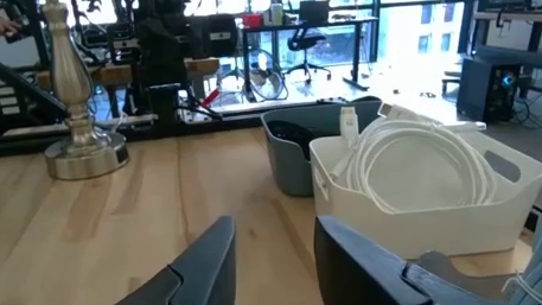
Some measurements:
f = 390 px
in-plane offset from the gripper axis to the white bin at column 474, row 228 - Right 19 cm, then down 11 cm.
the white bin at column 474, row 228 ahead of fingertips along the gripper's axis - 21 cm.
